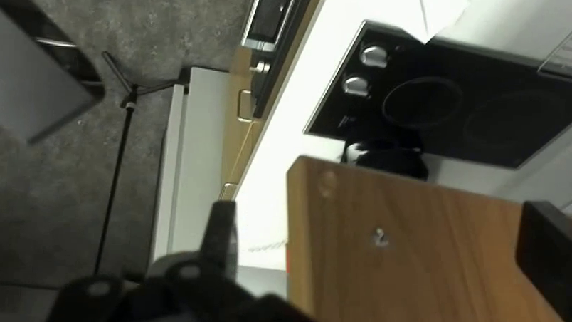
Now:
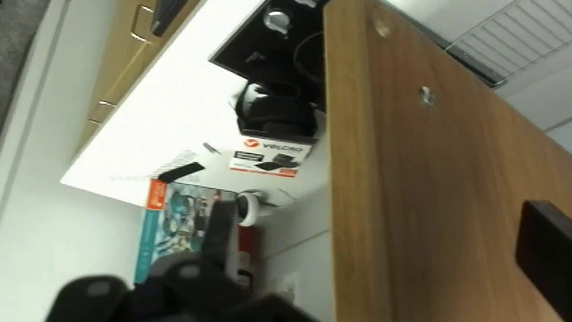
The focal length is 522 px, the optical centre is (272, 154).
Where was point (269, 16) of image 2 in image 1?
[346, 84]
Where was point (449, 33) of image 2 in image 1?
[538, 53]
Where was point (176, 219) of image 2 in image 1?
hidden
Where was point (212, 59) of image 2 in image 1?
[306, 131]
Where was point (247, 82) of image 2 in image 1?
[346, 143]
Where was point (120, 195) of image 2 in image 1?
[261, 264]
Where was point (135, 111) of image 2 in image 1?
[252, 190]
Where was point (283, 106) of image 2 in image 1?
[386, 158]
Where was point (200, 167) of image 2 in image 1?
hidden
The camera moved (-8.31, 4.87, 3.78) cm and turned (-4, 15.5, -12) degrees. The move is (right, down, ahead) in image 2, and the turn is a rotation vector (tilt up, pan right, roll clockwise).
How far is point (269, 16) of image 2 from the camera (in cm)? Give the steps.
Same point in image 1: (346, 84)
Lens distortion: small
Without the rotation = (346, 84) rotated by (4, -15.5, 12) degrees = (222, 49)
Parallax in x = 222 − 269 = -47 px
Pixels from centre = 222 − 272 = -50 px
Depth = (focal length × move right − pixels from centre × move ahead) / parallax = (522 × (-8.31) − (-50) × 3.78) / (-47) = (-4337.82 − (-189)) / (-47) = -4148.82 / (-47) = 88.3 cm
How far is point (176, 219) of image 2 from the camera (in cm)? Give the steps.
Same point in image 1: hidden, so can't triangulate
Depth ≈ 138.9 cm
